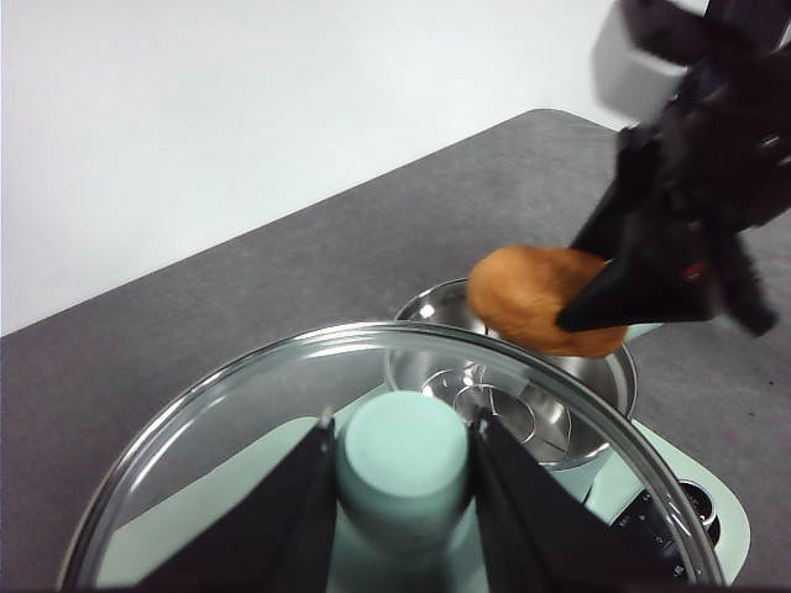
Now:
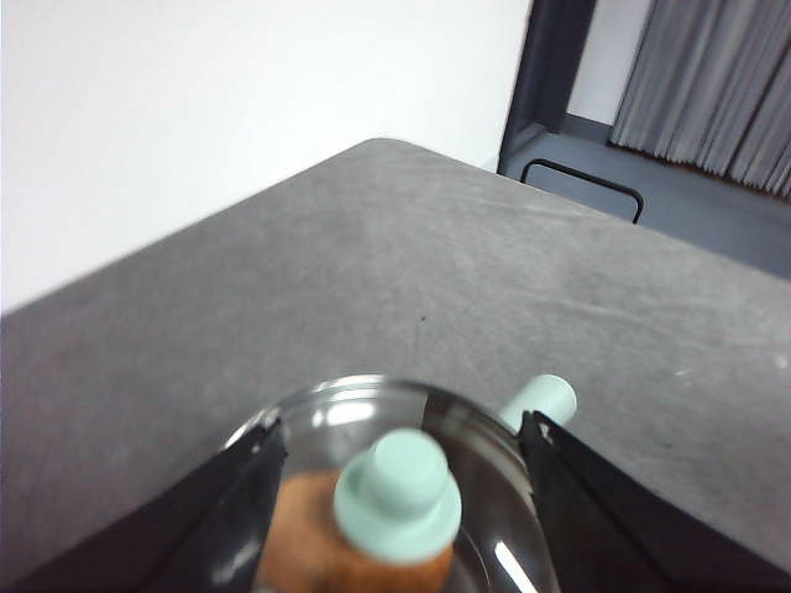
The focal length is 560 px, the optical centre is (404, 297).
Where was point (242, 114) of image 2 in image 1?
[426, 87]
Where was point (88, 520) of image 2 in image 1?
hidden
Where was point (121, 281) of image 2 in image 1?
[330, 214]
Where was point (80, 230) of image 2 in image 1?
[306, 174]
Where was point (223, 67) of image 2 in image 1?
[415, 49]
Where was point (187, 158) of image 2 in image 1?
[382, 123]
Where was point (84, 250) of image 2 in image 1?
[307, 189]
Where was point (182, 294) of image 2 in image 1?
[371, 226]
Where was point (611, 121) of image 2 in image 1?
out of view
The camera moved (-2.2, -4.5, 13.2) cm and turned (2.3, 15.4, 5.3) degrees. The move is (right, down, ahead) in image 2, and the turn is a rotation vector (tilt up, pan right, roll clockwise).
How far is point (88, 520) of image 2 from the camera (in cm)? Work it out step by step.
Match in image 1: hidden, so can't triangulate
Estimated depth ≈ 35.5 cm
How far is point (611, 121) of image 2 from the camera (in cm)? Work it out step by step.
Match in image 1: out of view, so can't triangulate
Estimated depth ≈ 322.7 cm
